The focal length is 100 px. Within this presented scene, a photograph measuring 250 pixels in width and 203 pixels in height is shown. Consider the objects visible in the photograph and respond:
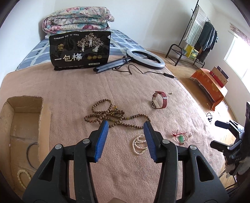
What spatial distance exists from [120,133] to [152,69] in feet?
1.299

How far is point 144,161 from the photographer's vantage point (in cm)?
18.6

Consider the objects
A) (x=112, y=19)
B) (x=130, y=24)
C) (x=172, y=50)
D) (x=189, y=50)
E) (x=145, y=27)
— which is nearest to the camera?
(x=112, y=19)

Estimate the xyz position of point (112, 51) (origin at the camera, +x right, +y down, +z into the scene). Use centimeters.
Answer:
(-8.0, -28.6, 54.4)

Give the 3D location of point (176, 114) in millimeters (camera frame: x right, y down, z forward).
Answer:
(185, 57, 311)

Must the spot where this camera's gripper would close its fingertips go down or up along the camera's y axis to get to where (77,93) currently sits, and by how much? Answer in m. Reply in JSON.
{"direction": "up", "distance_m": 0.049}

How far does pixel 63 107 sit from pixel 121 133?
6.62 inches

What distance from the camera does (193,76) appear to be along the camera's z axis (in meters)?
1.363

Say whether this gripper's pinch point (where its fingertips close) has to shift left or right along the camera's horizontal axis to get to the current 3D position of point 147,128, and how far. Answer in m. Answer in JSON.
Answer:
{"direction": "right", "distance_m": 0.024}

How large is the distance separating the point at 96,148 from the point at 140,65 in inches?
18.39

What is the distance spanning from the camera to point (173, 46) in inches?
64.55

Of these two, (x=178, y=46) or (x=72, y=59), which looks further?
(x=178, y=46)

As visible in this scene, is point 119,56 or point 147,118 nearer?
point 147,118

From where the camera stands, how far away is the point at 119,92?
0.311 m

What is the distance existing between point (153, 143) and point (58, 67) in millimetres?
406

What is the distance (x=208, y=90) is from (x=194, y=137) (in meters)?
1.468

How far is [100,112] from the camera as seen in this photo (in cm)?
23.3

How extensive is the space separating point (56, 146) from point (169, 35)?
2.291 metres

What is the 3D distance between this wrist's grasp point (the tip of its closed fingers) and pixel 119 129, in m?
0.107

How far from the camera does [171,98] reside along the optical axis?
36.3 cm

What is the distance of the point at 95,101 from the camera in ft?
0.866

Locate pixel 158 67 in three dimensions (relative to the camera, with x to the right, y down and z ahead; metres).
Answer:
(0.181, -0.169, 0.490)

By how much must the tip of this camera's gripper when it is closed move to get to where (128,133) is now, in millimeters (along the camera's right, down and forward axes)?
(7, 51, 96)

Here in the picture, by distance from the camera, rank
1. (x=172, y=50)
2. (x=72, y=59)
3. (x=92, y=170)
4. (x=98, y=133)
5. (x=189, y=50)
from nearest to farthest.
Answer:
1. (x=98, y=133)
2. (x=92, y=170)
3. (x=72, y=59)
4. (x=189, y=50)
5. (x=172, y=50)

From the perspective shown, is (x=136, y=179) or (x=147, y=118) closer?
(x=136, y=179)

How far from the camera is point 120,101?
288 millimetres

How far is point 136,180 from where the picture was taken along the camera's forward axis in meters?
0.151
